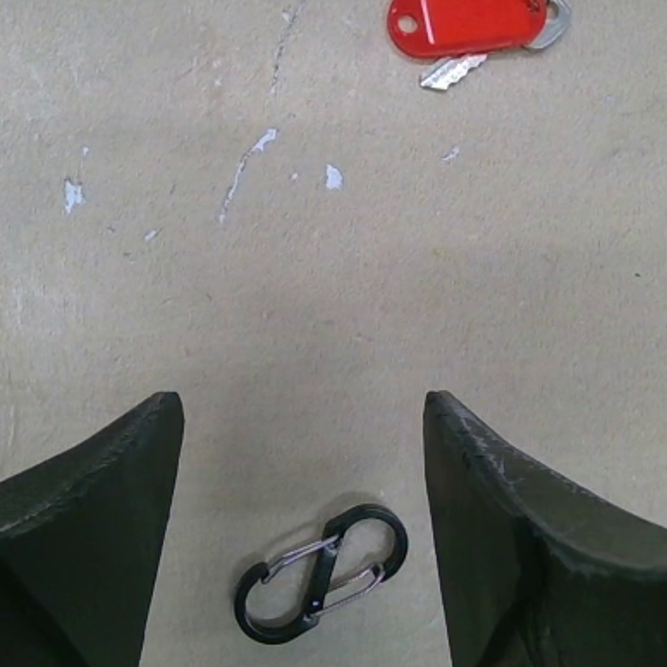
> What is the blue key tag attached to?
The tag is red, not blue; it's with a key.
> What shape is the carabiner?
Like an S or figure eight.
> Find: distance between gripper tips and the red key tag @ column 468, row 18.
about 5.0 inches
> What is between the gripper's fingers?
A black carabiner clip lies between the gripper's fingers.
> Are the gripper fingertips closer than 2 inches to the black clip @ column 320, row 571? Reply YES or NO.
NO
